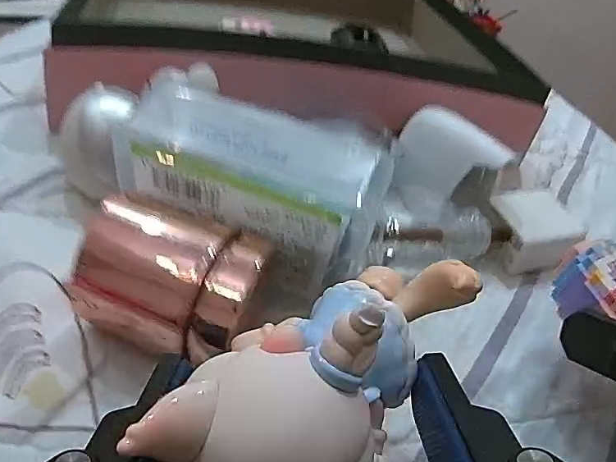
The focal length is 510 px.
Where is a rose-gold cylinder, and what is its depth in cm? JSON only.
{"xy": [171, 281], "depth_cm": 13.5}
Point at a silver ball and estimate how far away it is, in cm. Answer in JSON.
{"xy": [98, 111], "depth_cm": 18.4}
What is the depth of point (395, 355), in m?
0.099
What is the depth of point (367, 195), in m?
0.150
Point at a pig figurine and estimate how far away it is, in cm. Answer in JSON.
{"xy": [271, 437], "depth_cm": 7.8}
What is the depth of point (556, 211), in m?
0.239
